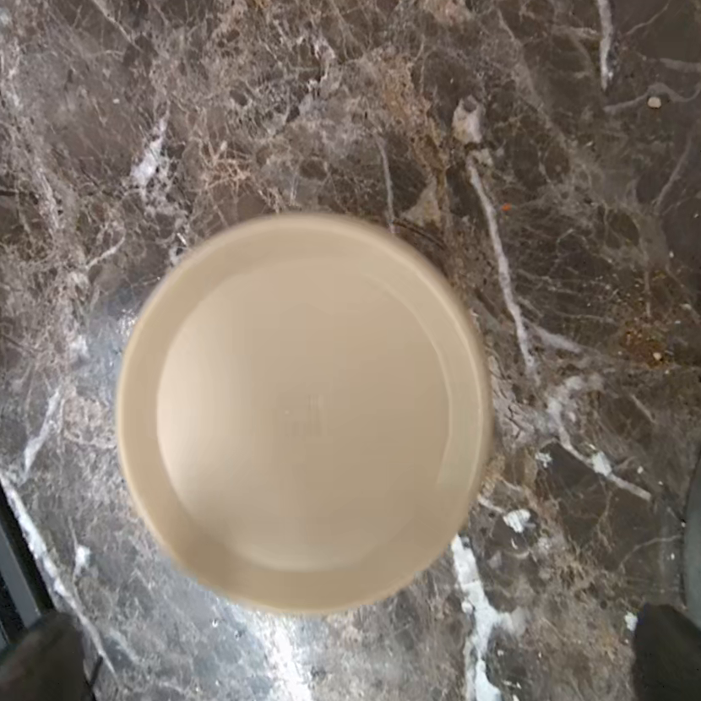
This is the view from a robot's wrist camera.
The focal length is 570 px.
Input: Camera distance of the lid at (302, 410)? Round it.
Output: 0.12 meters.
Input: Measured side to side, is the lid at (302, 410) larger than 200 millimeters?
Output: Nope.
